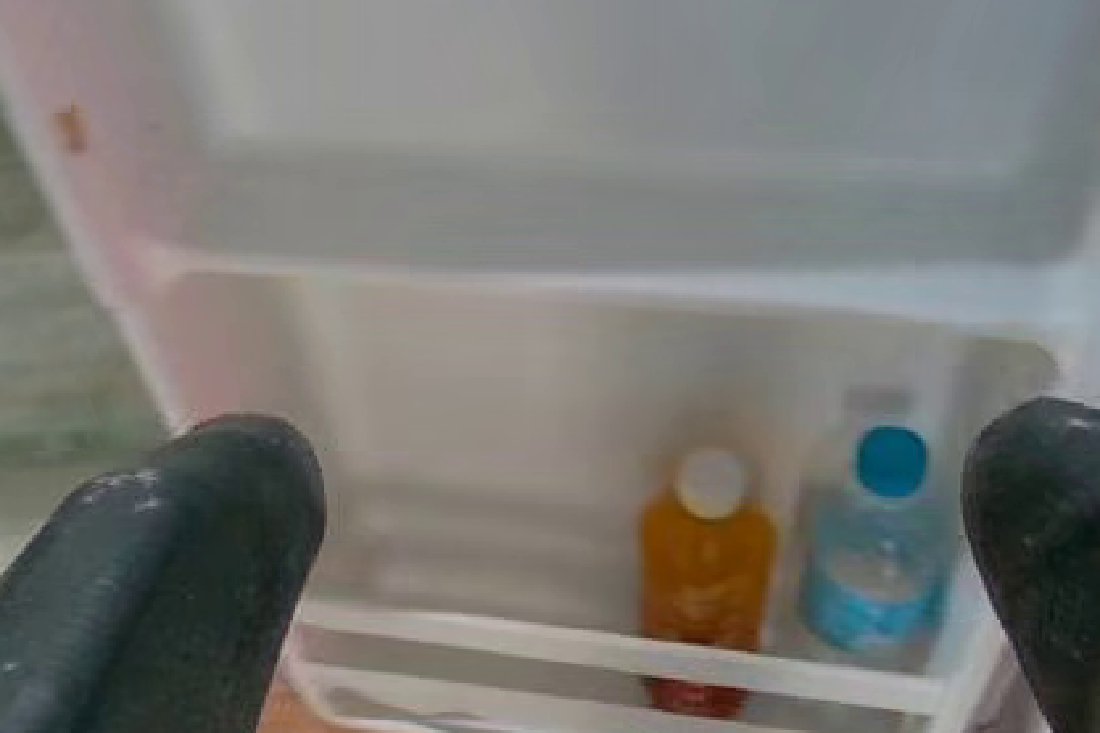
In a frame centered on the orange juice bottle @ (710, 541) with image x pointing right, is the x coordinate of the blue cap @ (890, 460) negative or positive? Positive.
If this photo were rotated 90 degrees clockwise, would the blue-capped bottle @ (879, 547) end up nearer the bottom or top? Bottom.
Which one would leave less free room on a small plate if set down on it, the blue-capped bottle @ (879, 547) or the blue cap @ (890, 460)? The blue-capped bottle.
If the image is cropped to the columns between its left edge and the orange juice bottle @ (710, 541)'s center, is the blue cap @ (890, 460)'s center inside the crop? No.
